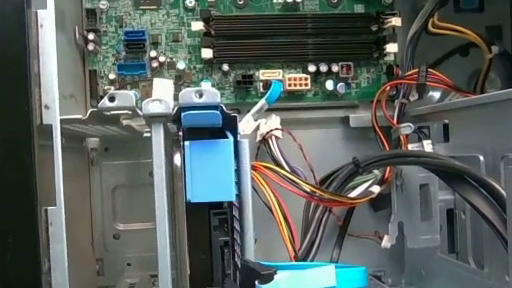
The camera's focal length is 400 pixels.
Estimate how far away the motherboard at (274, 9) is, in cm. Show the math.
True span ≈ 24.5 cm
Opposite edges: (84, 9), (392, 9)
Span in the image = 392 - 84 = 308 px
Distance from the camera = focal length * true span / span in the image = 400 * 24.5 / 308 = 31.8 cm
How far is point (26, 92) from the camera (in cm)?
14.6
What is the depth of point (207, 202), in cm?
17.3
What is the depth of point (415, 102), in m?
0.296
